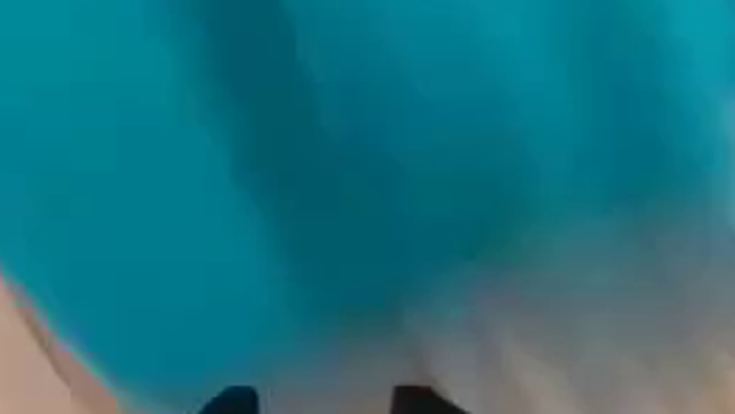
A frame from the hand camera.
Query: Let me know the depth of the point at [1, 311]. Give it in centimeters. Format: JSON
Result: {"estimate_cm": 12.2}
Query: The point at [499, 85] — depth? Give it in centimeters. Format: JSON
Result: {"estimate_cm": 12.3}
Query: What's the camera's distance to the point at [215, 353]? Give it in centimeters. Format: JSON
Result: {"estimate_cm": 12.4}
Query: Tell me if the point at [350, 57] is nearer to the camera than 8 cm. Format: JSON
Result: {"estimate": false}
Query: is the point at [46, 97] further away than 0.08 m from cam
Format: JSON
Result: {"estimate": true}
